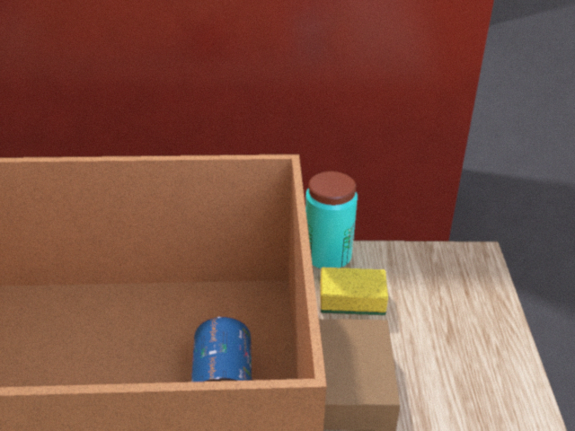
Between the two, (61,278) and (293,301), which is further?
(61,278)

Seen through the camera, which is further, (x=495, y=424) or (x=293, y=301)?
(x=293, y=301)

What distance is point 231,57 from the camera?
54.20 inches

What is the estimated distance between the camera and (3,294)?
111.9 cm

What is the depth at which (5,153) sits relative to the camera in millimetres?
1495

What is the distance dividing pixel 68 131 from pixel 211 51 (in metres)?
0.326

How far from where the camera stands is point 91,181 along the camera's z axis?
1030 mm

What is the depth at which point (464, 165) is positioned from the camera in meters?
2.599

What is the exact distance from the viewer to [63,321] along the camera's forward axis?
1.078 meters

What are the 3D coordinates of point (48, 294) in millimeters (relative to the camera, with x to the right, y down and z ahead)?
(-347, 116, 1120)

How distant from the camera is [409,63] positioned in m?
1.388

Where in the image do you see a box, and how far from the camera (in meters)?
(358, 375), 0.948 meters

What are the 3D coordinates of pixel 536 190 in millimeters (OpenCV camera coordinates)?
(807, -80, 2489)

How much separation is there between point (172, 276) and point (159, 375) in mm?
181

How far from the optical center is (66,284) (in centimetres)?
113.7

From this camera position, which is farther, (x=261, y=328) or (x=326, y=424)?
(x=261, y=328)

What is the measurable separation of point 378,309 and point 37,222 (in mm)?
494

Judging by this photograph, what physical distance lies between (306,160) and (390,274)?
0.407 m
